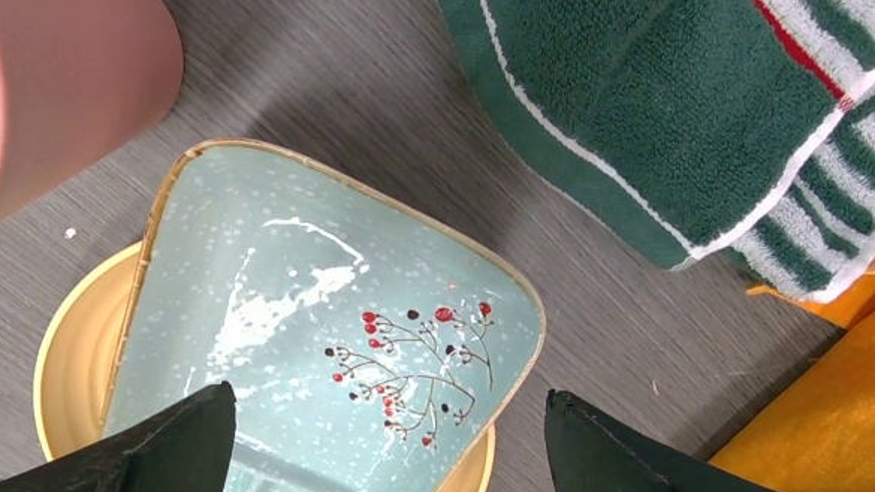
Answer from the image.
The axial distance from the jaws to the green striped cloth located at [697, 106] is 9.8 cm.
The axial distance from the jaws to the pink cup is 3.0 cm.
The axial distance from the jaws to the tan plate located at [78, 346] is 7.0 cm.
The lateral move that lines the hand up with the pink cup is 6.7 cm to the left.
